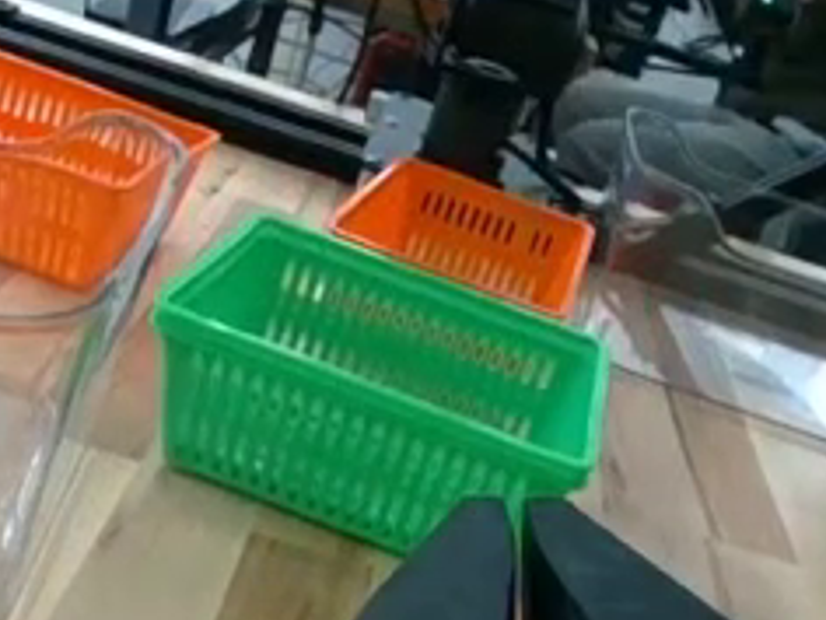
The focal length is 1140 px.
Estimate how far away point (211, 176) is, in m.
0.692
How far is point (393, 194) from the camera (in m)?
0.600
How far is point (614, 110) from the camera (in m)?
0.765
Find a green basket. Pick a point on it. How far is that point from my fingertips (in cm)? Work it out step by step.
Where the fingertips would meet: at (532, 553), depth ≈ 11.0 cm
Green basket: at (376, 397), depth ≈ 37.0 cm
Forward = object depth - fingertip depth = 37.0 - 11.0 = 26.0 cm
Right of the fingertips ≈ -2.7 cm
Down from the fingertips ≈ -0.5 cm
Distance = sqrt(forward^2 + right^2 + down^2) = sqrt(26.0^2 + (-2.7)^2 + (-0.5)^2) = 26.1 cm
